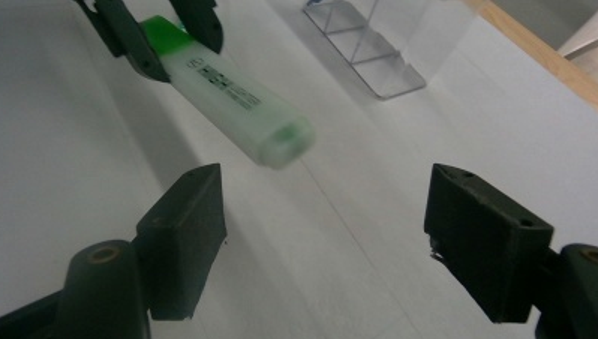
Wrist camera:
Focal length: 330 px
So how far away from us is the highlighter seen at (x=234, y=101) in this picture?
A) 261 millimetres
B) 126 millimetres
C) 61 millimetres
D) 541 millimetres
B

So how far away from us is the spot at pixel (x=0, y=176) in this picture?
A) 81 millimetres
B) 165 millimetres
B

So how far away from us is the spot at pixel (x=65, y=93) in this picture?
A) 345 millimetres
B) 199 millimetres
B

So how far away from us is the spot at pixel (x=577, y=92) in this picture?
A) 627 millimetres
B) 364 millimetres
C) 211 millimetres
B

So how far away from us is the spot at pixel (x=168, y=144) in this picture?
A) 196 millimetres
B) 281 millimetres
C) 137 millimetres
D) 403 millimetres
A

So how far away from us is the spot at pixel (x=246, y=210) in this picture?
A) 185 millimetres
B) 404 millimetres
A

